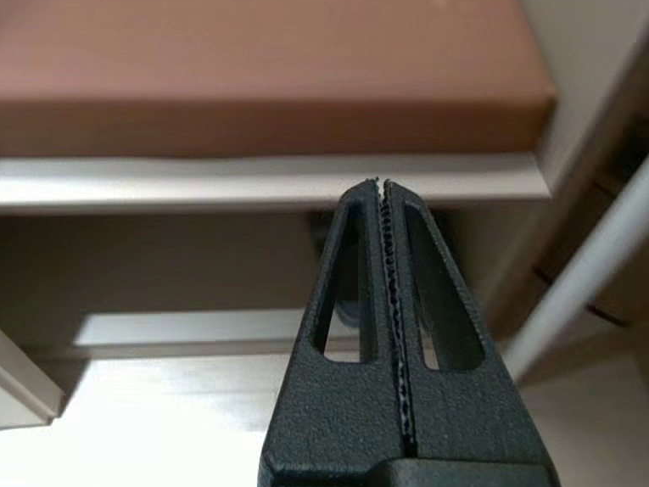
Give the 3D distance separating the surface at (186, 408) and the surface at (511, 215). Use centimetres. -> 57 cm
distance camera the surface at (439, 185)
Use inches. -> 23 in
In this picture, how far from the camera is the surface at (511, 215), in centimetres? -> 69 cm
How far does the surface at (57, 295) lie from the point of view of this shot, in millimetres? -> 894 mm
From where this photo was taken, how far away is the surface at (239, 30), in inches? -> 23 in
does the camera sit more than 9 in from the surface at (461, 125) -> Yes
